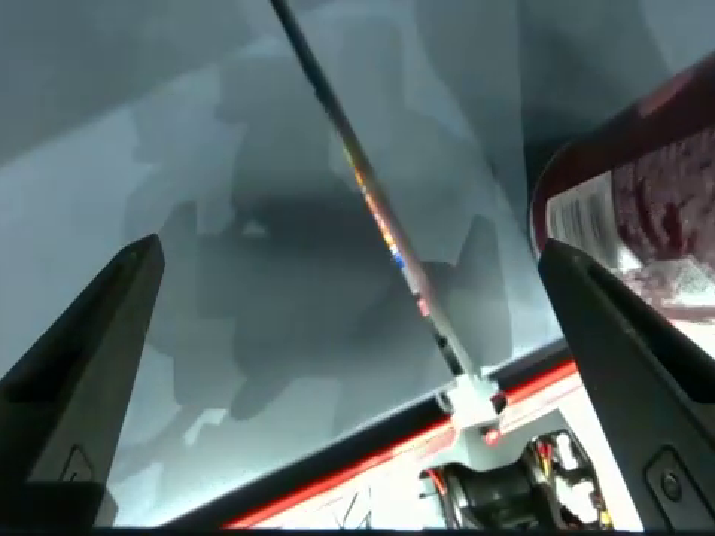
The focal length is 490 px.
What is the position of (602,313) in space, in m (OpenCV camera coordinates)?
(0.048, 0.009, 0.101)

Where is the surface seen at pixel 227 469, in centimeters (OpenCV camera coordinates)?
(-4.4, 6.8, 15.9)

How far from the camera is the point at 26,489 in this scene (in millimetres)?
60

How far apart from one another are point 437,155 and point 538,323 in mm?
66

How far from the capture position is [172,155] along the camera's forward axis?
0.166 meters

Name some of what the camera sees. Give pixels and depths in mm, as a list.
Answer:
- grey shelf [23,164]: 163 mm
- maroon can [699,177]: 95 mm

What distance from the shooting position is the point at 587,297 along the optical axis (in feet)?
0.353

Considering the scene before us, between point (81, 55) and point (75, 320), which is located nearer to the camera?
point (75, 320)

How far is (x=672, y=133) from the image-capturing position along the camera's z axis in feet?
0.331

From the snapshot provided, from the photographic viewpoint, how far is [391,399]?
0.540ft

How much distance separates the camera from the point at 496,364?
16.6 centimetres

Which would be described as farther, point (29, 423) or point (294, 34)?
point (294, 34)

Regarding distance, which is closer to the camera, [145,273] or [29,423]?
[29,423]

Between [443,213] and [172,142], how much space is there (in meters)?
0.097

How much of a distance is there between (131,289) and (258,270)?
66mm

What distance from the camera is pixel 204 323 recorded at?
0.532ft

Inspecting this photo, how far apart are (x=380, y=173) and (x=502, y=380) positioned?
0.081m

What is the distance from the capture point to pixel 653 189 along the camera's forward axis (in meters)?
0.107
